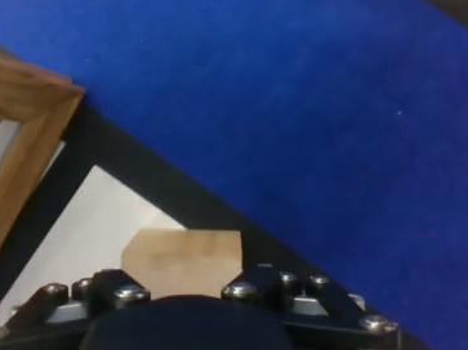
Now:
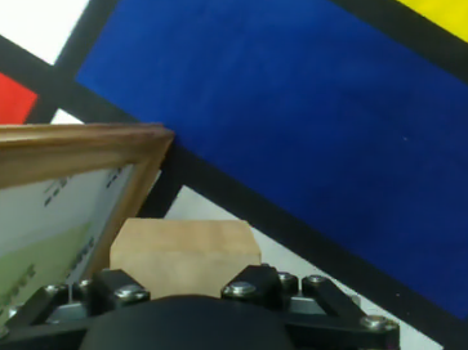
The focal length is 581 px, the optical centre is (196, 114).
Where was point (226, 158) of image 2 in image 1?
[154, 130]
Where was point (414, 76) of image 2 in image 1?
[416, 29]
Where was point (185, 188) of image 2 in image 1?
[96, 169]
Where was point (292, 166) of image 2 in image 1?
[243, 146]
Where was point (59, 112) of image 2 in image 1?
out of view
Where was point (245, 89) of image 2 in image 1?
[185, 36]
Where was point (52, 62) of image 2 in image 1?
out of view
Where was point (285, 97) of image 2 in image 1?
[239, 49]
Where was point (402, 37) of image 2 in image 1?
out of view
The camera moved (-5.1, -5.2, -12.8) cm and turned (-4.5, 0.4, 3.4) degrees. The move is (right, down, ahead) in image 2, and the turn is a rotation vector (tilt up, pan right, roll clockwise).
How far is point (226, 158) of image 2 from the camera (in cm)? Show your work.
In image 1: (154, 130)
Lens distortion: small
Corrected for the turn = (154, 130) rotated by (4.5, -0.4, -3.4) degrees = (150, 87)
Disparity in x = 150 - 226 = -76 px
Pixels from centre = 150 - 196 = -46 px
Depth = (focal length * move right - pixels from centre * move ahead) / disparity = (581 * (-5.1) - (-46) * (-12.8)) / (-76) = (-2963.1 - 588.8) / (-76) = -3551.9 / (-76) = 46.7 cm
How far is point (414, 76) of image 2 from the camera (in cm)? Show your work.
In image 1: (416, 29)
Lens distortion: small
Corrected for the turn = (416, 29) rotated by (4.5, -0.4, -3.4) degrees = (408, -31)
Disparity in y = -31 - 76 = -107 px
Pixels from centre = -31 - 114 = -145 px
Depth = (focal length * move down - pixels from centre * move ahead) / disparity = (581 * (-5.2) - (-145) * (-12.8)) / (-107) = (-3021.2 - 1856) / (-107) = -4877.2 / (-107) = 45.6 cm
